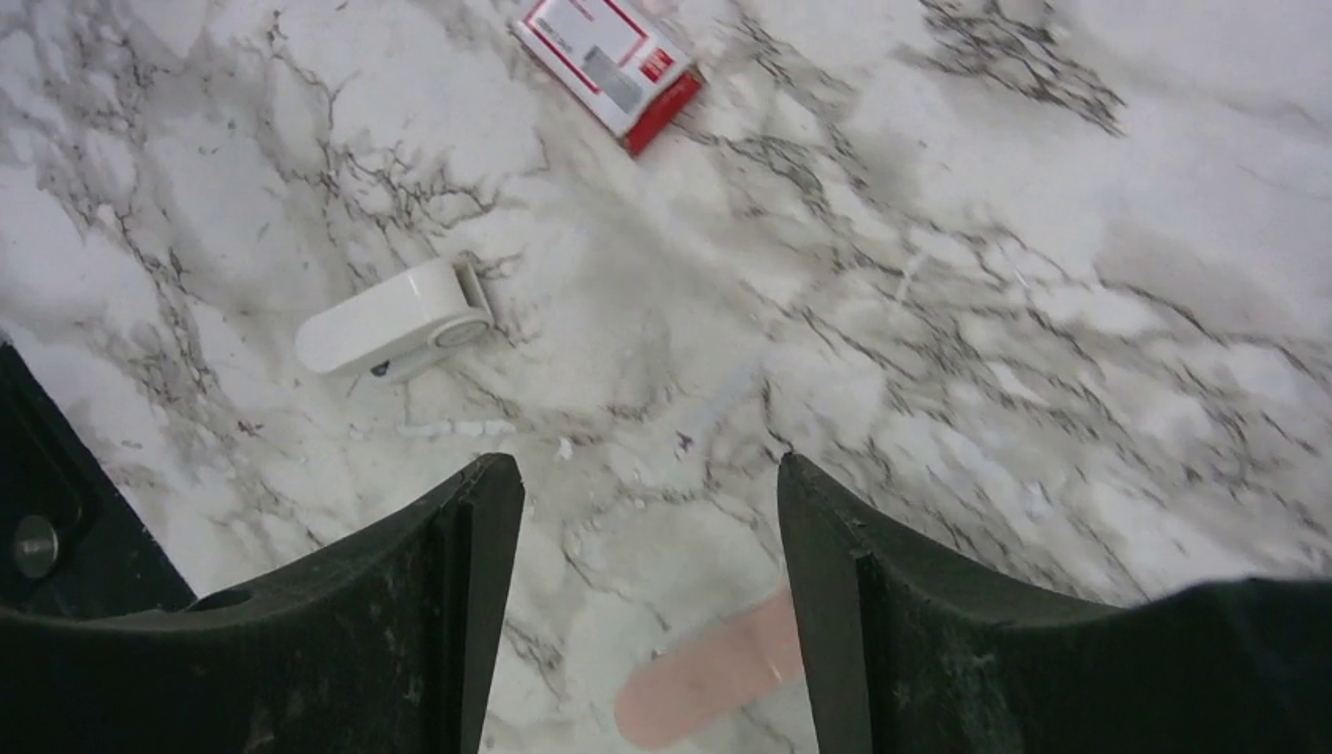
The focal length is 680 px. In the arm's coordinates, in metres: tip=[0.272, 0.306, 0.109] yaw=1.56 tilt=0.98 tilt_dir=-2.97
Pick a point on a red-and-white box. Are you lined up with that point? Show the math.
Red-and-white box: at (599, 40)
Going straight down, the gripper lands at: (728, 455)
Offset right in the image ≈ -0.040 m
Offset up in the image ≈ 0.148 m
Image right, in the arm's axes = (cos(yaw), sin(yaw)) = (cos(1.56), sin(1.56)) = (0.011, 1.000)
Image up, in the arm's axes = (-sin(yaw), cos(yaw)) = (-1.000, 0.011)
Move = offset right × image right + offset up × image up = -0.040 × (0.011, 1.000) + 0.148 × (-1.000, 0.011) = (-0.148, -0.038) m
Goal = tip + move = (0.272, 0.306) + (-0.148, -0.038) = (0.124, 0.268) m
Distance to move = √((-0.148)² + (-0.038)²) = 0.153 m
Lined up (within 0.02 m)? 0.153 ≥ 0.02, so no
